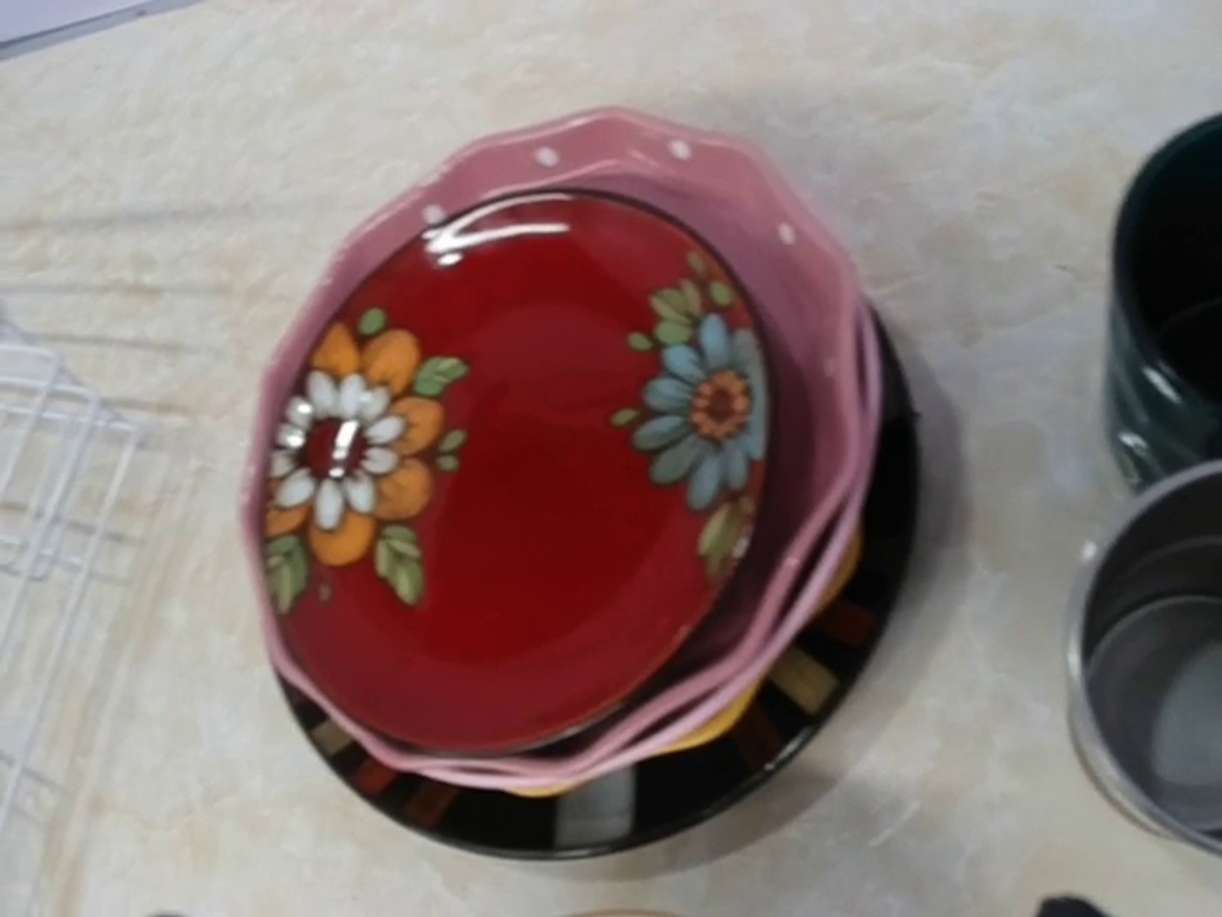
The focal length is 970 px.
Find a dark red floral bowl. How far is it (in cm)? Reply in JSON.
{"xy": [506, 469], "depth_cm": 26.6}
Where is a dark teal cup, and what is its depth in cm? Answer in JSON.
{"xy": [1165, 329], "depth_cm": 25.6}
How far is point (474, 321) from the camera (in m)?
0.285
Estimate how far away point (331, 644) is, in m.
0.263
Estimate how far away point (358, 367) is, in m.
0.295
